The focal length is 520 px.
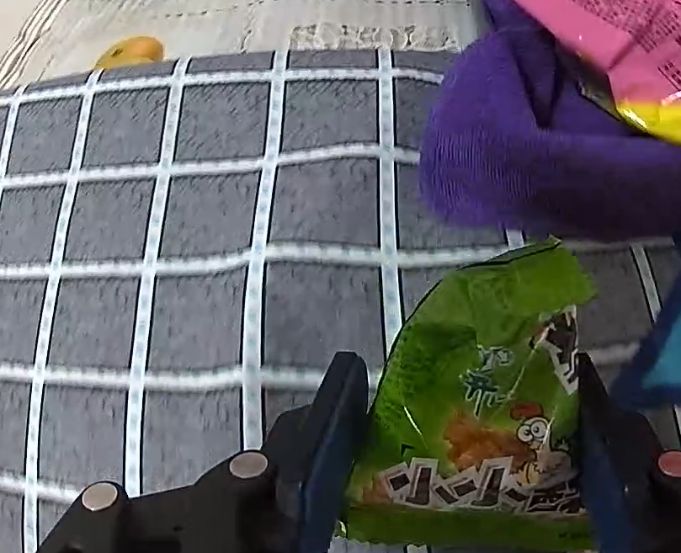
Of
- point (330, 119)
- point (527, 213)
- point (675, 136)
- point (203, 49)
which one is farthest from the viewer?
point (203, 49)

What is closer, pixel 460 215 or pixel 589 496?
pixel 589 496

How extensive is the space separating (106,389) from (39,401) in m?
0.029

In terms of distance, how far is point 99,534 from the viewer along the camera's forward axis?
0.066 metres

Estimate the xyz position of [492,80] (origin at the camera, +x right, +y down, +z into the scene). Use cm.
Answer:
(4.5, -6.0, 14.4)

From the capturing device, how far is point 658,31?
125 millimetres

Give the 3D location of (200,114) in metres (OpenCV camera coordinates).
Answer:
(-0.057, -0.061, 0.192)

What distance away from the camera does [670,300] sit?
0.476 ft

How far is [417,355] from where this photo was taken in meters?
0.098

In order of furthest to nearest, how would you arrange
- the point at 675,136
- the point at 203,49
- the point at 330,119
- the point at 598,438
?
the point at 203,49 > the point at 330,119 > the point at 675,136 > the point at 598,438

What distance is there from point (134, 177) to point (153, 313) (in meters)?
0.056

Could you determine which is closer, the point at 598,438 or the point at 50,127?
the point at 598,438

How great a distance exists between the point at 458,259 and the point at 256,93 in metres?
0.103

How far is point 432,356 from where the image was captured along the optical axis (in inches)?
3.78

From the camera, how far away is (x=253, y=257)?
16.6 centimetres

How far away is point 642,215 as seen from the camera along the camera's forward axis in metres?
0.147

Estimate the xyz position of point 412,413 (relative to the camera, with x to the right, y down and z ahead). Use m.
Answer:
(0.013, 0.027, 0.097)

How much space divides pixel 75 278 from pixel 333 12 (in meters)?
0.168

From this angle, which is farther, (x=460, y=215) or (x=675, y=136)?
(x=460, y=215)

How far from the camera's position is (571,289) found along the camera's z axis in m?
0.093

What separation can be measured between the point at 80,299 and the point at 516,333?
0.486ft

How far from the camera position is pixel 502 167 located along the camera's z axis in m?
0.145

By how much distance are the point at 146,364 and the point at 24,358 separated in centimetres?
5.4
